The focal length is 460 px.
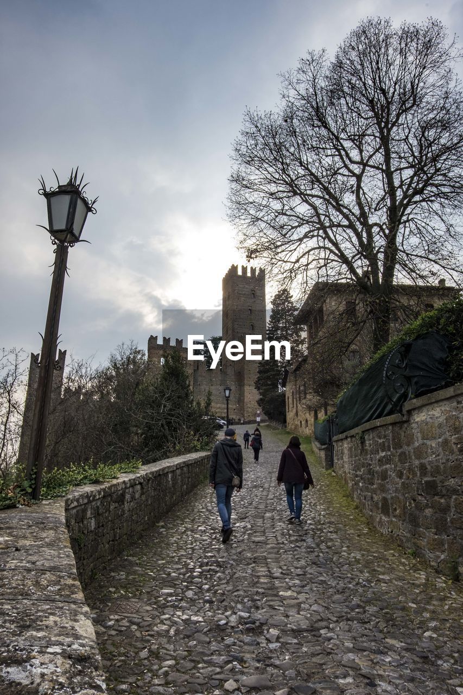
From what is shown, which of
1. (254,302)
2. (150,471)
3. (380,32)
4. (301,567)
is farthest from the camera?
(254,302)

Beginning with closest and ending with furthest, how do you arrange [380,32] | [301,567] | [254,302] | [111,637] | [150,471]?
[111,637]
[301,567]
[150,471]
[380,32]
[254,302]

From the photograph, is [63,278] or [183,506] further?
[183,506]

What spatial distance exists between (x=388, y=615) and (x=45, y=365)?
3.74 m

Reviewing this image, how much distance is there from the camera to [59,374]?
1752 cm

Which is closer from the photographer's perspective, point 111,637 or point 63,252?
point 111,637

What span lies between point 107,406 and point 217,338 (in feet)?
182

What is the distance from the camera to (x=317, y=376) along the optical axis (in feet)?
62.4

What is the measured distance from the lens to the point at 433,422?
5398mm

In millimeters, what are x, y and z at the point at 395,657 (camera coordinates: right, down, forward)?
(1113, 2103, 3158)

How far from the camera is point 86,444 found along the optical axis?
57.9 ft

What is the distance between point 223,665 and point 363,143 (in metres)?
13.6

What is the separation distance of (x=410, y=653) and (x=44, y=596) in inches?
103

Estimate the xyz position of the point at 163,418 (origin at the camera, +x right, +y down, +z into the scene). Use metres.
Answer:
(-2.62, 2.73, 17.81)

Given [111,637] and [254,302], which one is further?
[254,302]

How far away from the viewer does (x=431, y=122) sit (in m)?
11.9

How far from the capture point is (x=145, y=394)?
18.5 metres

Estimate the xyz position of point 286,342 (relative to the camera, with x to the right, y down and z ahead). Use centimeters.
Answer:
(188, -16, 1580)

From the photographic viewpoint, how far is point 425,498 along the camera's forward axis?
546cm

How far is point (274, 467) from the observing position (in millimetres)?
18172

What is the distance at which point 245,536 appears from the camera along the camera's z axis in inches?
277

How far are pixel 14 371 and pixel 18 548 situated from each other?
1028 centimetres

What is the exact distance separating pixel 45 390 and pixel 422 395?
178 inches
